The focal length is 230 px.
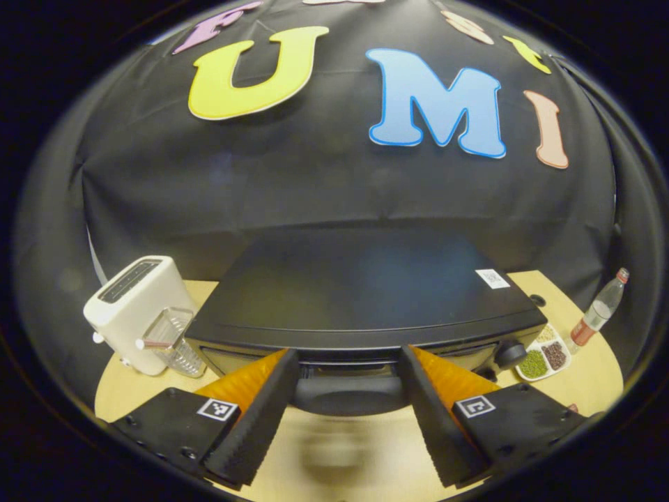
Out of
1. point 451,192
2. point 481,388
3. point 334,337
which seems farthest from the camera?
point 451,192

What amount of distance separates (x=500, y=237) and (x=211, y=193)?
0.729 m

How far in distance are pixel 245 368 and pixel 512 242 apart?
26.63 inches

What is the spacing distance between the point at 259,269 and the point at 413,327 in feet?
0.595

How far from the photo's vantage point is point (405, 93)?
0.340m

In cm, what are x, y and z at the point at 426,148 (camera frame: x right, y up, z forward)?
(19.1, 24.9, 39.8)

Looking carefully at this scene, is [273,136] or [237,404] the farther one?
[273,136]

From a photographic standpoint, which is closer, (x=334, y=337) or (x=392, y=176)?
(x=334, y=337)

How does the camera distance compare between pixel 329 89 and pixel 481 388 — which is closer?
pixel 481 388

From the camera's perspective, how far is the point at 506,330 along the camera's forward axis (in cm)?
13.4

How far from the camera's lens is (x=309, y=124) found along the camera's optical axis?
378mm

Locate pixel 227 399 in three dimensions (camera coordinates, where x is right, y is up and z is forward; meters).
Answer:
(-0.051, -0.078, 0.073)

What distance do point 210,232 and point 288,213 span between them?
204 mm

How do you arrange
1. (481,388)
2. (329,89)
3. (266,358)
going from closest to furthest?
(481,388) < (266,358) < (329,89)

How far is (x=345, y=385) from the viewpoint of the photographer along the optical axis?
12.5cm

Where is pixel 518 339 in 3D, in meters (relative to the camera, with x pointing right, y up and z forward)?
(0.171, -0.093, 0.139)

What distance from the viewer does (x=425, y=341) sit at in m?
0.141

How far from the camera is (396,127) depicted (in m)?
0.379

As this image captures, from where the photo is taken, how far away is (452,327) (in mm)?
150

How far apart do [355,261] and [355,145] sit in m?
0.293

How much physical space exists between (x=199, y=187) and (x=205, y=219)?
8.8 centimetres

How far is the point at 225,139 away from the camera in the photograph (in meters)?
0.377

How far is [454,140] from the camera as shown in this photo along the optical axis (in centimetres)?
38.5
